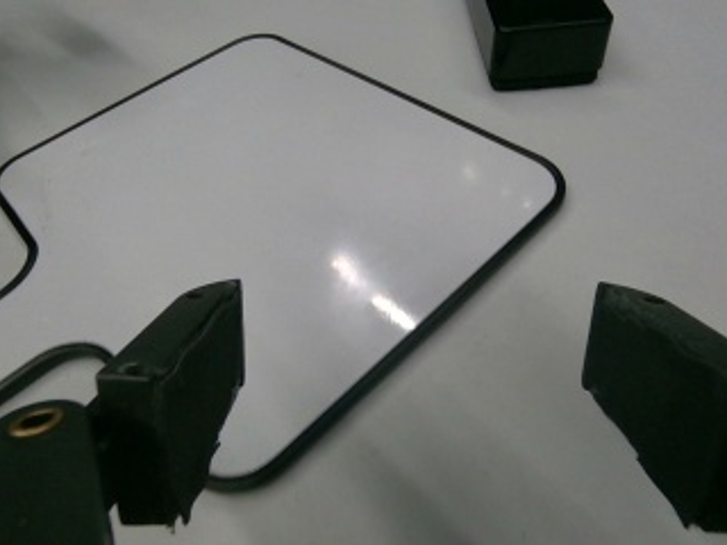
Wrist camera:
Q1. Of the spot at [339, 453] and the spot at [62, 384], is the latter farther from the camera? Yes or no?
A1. Yes.

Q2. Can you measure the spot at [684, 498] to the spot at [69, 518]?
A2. 0.078 m.

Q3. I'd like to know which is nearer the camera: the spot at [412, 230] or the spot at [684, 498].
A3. The spot at [684, 498].

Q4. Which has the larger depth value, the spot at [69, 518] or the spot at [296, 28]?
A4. The spot at [296, 28].

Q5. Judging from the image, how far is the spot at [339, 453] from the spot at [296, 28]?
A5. 0.242 m.

